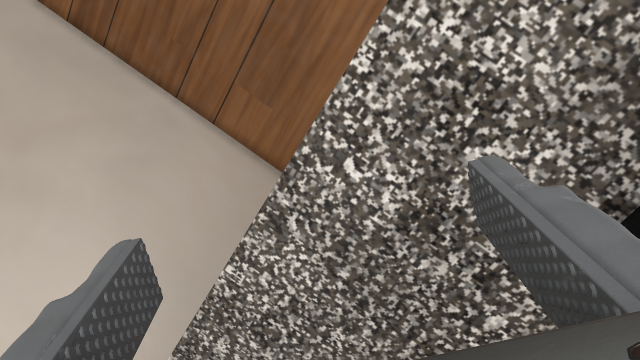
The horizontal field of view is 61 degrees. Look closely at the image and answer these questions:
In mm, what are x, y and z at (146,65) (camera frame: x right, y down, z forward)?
(-493, -326, 1553)

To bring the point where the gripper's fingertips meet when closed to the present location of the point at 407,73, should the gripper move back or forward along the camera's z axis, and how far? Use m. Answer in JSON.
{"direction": "forward", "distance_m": 0.219}

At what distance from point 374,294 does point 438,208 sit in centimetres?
10.9

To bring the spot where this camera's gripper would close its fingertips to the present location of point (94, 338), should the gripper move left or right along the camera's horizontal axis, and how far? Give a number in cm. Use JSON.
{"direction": "left", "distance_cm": 5.4}

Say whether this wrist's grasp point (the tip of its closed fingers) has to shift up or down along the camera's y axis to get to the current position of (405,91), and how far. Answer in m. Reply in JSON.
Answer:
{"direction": "up", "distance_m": 0.084}

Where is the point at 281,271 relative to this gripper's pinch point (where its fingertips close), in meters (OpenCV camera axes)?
(-0.034, 0.070, 0.338)

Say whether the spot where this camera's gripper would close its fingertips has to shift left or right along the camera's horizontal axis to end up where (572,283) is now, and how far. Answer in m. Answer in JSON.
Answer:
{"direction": "right", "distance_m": 0.054}

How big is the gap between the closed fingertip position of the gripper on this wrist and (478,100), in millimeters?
253

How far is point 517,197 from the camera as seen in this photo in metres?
0.14

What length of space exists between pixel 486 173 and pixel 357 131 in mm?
277

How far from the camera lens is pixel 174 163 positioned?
1.35m

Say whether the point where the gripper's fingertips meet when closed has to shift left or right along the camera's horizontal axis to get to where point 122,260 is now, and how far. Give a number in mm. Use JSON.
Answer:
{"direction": "left", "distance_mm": 57}

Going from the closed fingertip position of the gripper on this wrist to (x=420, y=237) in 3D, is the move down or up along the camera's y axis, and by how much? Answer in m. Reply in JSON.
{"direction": "down", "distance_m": 0.031}

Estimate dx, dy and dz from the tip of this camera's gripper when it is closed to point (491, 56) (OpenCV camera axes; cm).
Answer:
(12.3, -10.3, 19.5)

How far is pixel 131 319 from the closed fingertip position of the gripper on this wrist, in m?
0.06

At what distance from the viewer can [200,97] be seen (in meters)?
1.54

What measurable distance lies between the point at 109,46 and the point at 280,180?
1.29 meters

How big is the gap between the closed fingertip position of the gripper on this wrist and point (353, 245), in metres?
0.30

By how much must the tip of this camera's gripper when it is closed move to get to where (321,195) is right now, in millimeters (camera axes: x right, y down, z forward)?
(5, -4, 288)

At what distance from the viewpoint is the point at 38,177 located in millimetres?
1109
